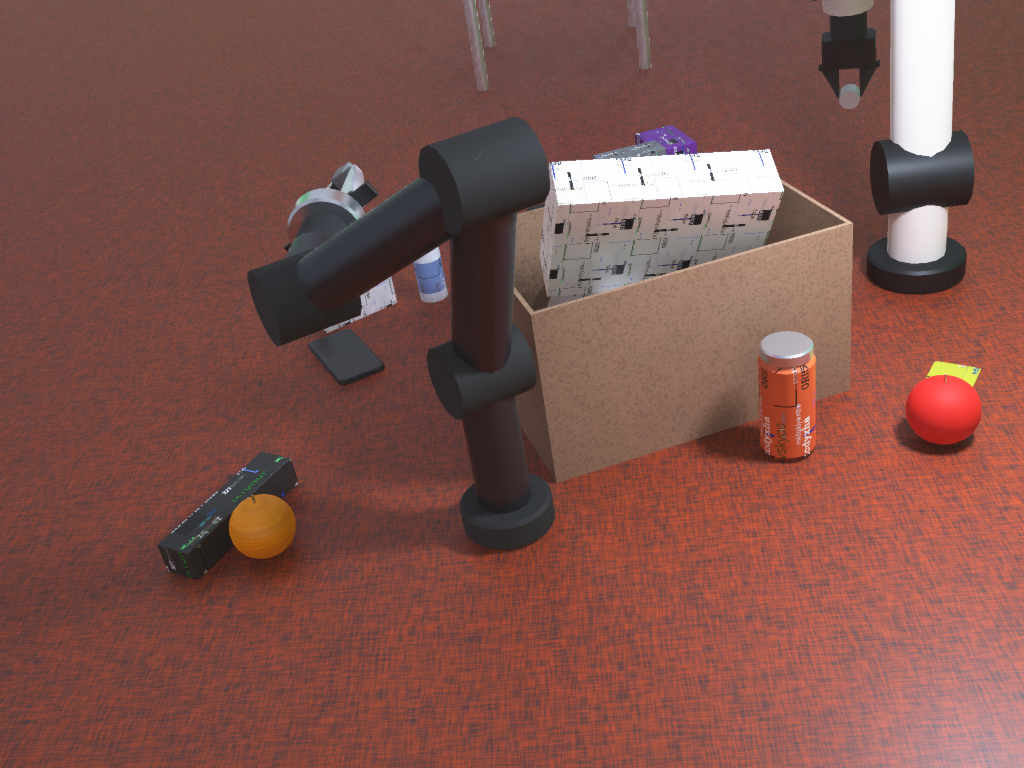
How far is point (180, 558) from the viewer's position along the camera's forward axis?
47.15 inches

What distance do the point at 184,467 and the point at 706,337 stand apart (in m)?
0.67

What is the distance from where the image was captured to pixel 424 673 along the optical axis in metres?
1.04

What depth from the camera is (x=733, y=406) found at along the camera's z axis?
4.231ft

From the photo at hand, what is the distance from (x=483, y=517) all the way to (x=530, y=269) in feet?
1.25

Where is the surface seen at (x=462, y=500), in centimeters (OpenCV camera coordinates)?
(-5.4, 12.7, 120.2)

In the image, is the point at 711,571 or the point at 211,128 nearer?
the point at 711,571

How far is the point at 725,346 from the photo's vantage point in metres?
1.25

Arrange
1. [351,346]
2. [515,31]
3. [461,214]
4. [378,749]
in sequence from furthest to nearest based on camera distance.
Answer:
[515,31] > [351,346] > [378,749] > [461,214]

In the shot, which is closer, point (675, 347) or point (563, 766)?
point (563, 766)

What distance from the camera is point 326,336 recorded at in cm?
163.0

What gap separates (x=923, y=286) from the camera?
149.2 cm

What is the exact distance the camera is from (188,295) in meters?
1.84

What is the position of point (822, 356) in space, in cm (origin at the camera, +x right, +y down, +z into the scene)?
(36.5, -3.2, 129.6)

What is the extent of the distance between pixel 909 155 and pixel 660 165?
0.44 metres

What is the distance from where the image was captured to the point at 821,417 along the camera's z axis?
1295 millimetres

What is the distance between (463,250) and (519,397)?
39.2 cm

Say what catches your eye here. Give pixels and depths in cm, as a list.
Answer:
- phone (346, 357): 156.7 cm
- jar (787, 395): 118.3 cm
